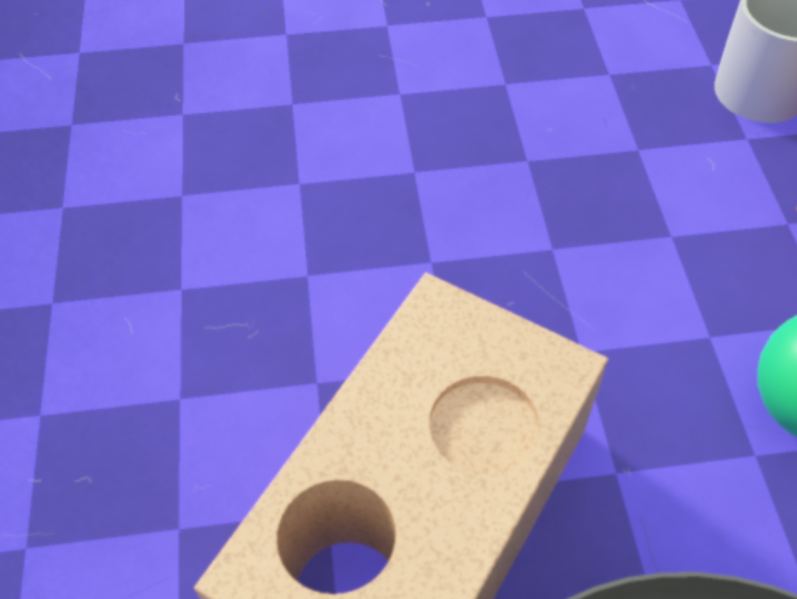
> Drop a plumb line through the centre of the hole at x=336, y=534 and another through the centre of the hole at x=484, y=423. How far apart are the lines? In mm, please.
50 millimetres
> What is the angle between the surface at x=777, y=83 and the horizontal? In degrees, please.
89°
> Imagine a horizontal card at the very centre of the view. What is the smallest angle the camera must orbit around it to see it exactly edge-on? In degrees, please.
54°
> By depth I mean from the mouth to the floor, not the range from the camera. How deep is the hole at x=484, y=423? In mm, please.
4 millimetres
